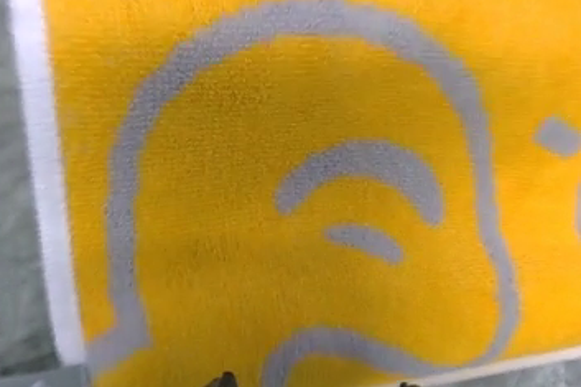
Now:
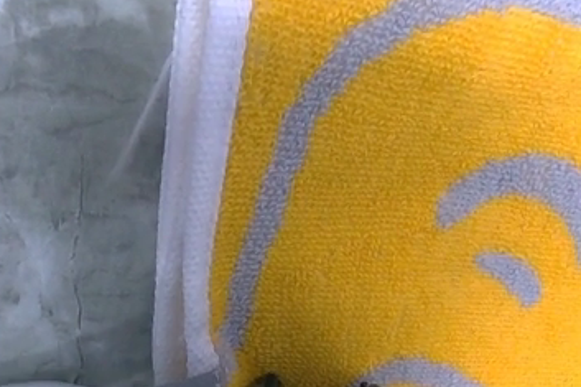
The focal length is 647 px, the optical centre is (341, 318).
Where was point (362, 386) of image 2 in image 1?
moved
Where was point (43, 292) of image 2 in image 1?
out of view
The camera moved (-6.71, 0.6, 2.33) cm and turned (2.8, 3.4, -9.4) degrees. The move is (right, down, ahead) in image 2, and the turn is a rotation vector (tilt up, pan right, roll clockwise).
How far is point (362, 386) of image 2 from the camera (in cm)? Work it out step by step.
In image 1: it moved, so can't triangulate
Depth by eye: about 14.6 cm
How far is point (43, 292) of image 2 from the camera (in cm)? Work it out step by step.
In image 1: out of view, so can't triangulate
Depth by eye: about 12.8 cm
